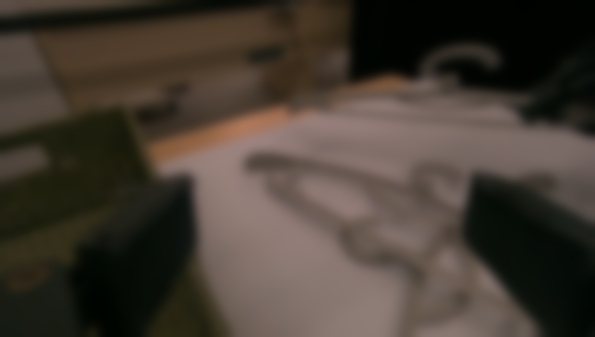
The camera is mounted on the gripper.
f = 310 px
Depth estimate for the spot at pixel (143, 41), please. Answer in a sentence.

The spot at pixel (143, 41) sits about 124.7 cm away.

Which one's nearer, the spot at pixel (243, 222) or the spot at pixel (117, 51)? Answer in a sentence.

It looks like the spot at pixel (243, 222) is nearer.

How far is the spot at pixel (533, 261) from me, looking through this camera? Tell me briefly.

Maybe 6.9 cm.

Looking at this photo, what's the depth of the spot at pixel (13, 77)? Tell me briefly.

104.3 cm, roughly.

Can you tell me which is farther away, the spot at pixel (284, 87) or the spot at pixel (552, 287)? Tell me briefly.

The spot at pixel (284, 87), I'd say.

